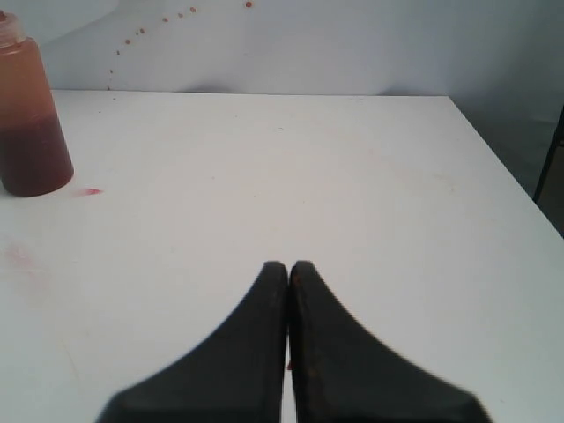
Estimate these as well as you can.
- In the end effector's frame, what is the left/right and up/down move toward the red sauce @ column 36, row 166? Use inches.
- left by 9.7 in / down by 2.2 in
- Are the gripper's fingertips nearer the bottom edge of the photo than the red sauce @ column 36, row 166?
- yes
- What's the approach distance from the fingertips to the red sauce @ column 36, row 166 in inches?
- approximately 12.9 in
